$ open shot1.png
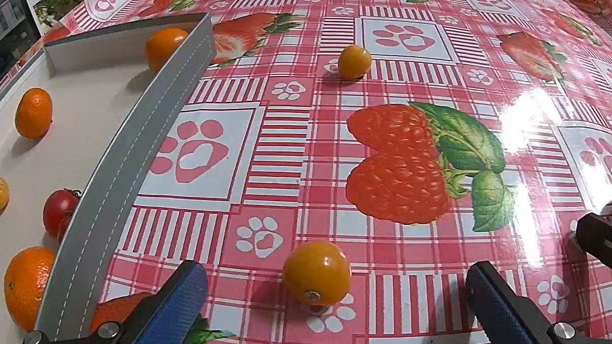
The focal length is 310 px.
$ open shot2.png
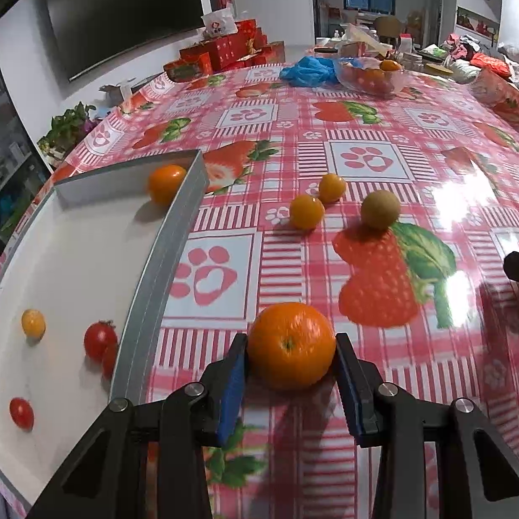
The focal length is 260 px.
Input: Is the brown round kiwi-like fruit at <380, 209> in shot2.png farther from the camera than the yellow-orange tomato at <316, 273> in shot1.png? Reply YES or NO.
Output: YES
